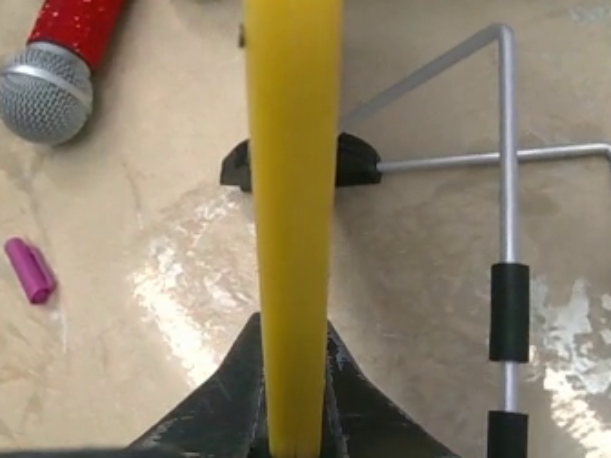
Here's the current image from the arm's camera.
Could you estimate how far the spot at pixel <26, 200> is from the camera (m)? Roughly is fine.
0.40 m
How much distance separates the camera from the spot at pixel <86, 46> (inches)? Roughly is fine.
15 in
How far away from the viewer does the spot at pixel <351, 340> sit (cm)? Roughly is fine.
31 cm
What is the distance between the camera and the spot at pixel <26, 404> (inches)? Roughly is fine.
14 in
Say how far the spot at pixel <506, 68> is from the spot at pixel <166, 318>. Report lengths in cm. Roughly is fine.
20 cm
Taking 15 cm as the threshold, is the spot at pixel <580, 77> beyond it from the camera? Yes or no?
Yes
